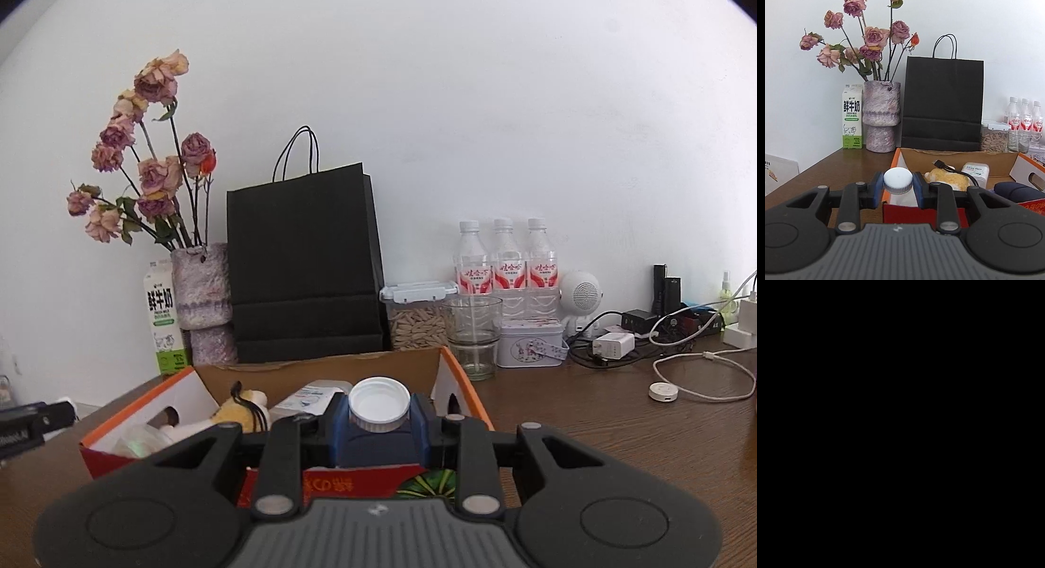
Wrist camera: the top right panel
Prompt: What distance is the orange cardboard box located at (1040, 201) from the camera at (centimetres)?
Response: 17.3 cm.

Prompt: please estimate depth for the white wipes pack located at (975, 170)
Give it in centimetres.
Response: 34.8 cm.

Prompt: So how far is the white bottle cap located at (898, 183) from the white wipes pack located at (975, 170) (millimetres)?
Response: 280 mm.

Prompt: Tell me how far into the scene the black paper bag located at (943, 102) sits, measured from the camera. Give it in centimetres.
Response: 52.8 cm.

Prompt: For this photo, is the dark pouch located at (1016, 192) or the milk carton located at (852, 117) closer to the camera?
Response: The dark pouch.

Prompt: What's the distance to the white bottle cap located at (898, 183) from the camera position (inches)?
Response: 5.1 in.

